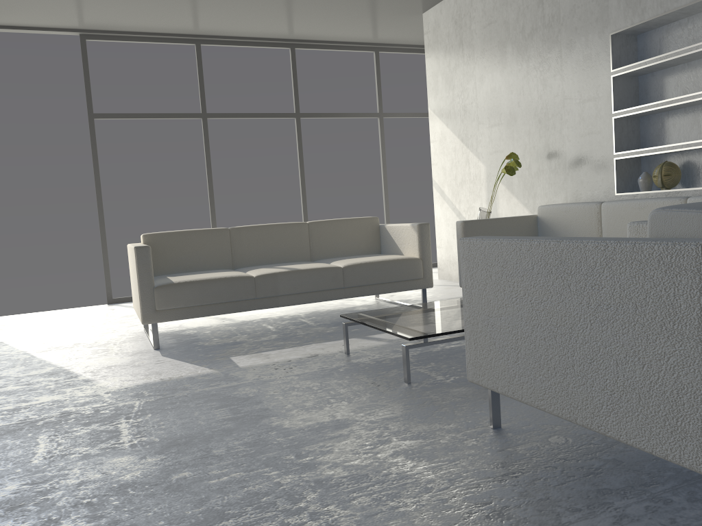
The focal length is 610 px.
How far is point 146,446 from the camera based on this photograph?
1927 mm

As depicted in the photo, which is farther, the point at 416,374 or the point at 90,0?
the point at 90,0

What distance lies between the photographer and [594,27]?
3828mm

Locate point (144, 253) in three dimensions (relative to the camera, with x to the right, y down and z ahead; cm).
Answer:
(-115, -5, 338)

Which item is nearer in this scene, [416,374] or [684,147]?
[416,374]

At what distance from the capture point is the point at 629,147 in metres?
3.81

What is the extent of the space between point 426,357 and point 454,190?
2.91m

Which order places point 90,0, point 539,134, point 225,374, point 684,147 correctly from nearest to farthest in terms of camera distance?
point 225,374 < point 684,147 < point 539,134 < point 90,0

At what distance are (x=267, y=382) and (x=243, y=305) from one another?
109cm

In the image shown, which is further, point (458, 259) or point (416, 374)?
point (458, 259)

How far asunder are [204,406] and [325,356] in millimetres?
807

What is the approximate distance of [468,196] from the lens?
208 inches

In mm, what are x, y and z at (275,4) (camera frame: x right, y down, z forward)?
(-643, -2195, 5157)

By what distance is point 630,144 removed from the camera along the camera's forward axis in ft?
12.5

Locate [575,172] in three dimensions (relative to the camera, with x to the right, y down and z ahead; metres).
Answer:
(1.51, -0.61, 4.09)

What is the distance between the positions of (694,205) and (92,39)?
5.61 metres

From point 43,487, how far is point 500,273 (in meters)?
1.38

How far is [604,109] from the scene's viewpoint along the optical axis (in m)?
3.81

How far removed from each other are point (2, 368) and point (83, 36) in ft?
11.5

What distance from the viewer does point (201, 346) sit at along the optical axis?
3.45 meters

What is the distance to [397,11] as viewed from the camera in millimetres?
5574

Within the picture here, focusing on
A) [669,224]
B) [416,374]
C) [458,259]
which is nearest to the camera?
[669,224]

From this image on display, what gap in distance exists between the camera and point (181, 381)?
270 centimetres
